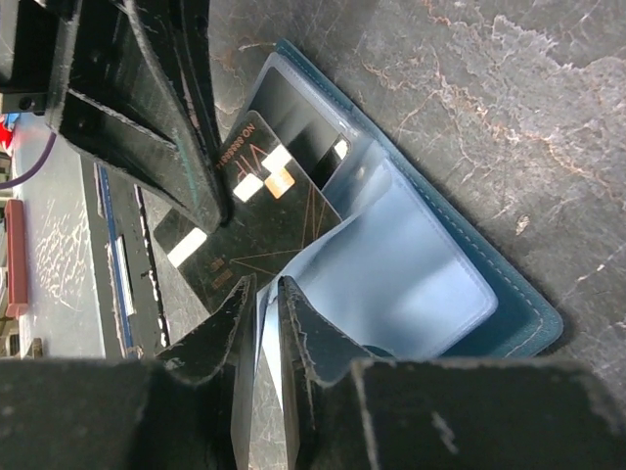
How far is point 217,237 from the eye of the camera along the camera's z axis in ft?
0.584

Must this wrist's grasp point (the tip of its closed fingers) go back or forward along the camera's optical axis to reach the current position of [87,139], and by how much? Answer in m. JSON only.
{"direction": "forward", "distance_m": 0.026}

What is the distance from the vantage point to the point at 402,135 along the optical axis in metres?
0.149

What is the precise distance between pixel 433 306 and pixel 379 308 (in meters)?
0.020

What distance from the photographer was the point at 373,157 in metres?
0.152

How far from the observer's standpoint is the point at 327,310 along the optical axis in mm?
162

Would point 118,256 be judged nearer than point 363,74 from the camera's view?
No

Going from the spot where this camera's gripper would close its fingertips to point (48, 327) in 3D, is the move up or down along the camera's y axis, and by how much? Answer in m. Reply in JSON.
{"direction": "down", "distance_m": 0.105}

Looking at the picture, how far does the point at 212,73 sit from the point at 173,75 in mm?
97

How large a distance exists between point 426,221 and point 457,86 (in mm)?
43

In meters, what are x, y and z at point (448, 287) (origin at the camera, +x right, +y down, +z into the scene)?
(0.040, 0.016, 0.132)

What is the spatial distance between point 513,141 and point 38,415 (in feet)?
0.417

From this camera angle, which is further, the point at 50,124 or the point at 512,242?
the point at 50,124

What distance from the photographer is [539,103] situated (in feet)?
0.390

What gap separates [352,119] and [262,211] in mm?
48

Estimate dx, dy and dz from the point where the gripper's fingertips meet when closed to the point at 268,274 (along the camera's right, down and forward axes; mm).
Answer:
(-2, -1, 21)

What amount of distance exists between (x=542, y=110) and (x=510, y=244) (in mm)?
37

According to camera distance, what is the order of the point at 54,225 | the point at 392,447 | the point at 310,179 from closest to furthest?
the point at 392,447 → the point at 310,179 → the point at 54,225

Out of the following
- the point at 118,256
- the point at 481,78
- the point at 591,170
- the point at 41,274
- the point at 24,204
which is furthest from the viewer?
the point at 24,204

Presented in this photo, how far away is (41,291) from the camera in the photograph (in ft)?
1.827

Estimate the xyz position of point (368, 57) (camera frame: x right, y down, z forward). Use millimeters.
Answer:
(20, -66, 161)

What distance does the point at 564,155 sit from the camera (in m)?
0.114

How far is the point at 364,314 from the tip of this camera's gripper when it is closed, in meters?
0.036

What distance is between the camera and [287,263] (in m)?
0.164

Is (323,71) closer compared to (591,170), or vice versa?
(591,170)

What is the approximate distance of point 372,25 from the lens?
160 millimetres

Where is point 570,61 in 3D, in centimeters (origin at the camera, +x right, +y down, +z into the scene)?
(6.5, -4.4, 11.4)
